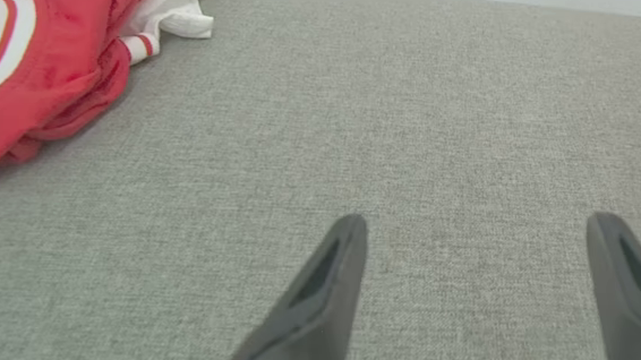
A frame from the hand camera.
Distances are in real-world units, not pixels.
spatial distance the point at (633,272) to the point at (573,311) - 4.0 in.
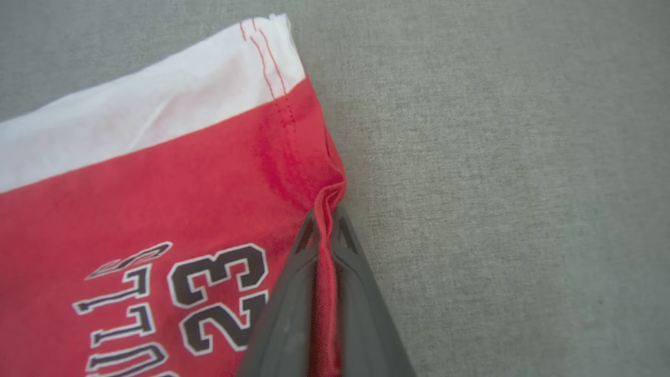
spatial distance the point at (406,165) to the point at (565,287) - 3.1 in.
